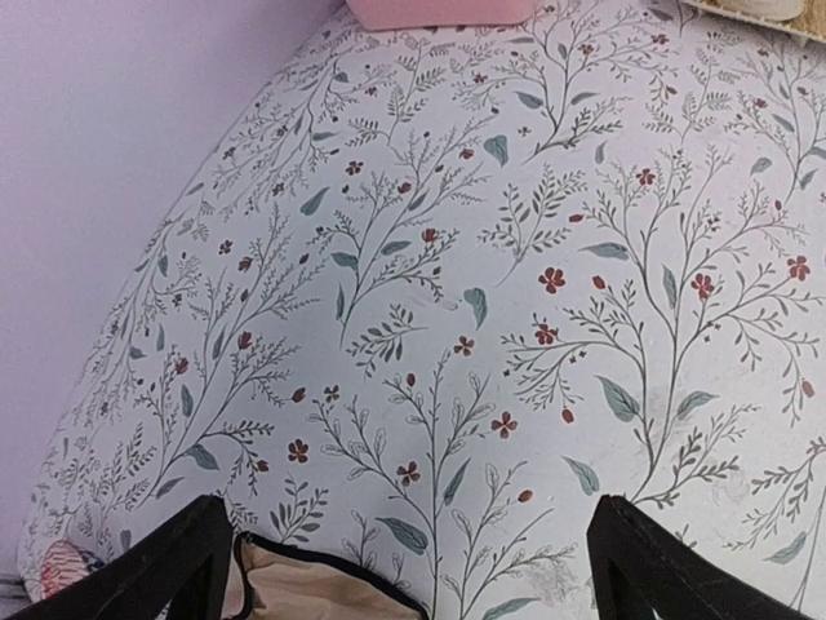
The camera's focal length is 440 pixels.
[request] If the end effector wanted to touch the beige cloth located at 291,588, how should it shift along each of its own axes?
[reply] left 7.1cm, down 16.0cm, forward 6.2cm
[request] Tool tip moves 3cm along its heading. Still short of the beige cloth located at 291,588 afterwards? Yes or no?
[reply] yes
